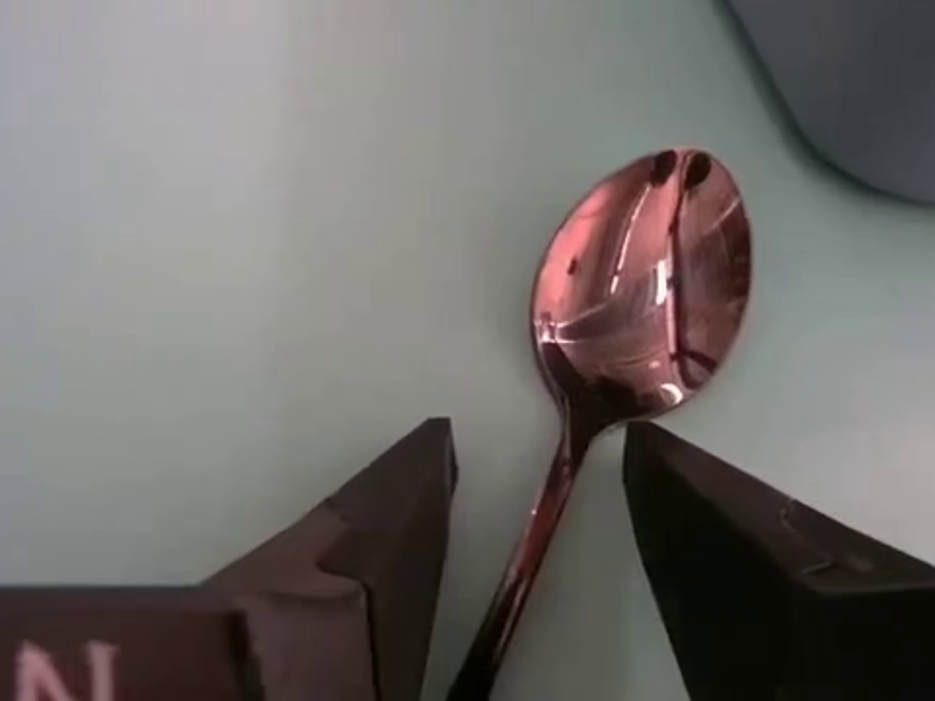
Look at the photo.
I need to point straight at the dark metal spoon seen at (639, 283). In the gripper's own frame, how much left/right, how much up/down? Move the gripper 1.6 cm to the right and 2.7 cm up.
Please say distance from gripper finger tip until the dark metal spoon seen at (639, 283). That's about 3.3 cm.
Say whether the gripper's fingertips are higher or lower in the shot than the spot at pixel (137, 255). The gripper's fingertips are lower in the shot.
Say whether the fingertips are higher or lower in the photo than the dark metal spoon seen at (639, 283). In the photo, the fingertips appear lower than the dark metal spoon seen at (639, 283).
